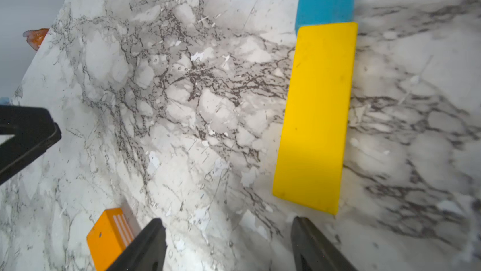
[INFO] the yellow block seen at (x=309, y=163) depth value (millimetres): 93
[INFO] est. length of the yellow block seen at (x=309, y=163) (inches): 3.5
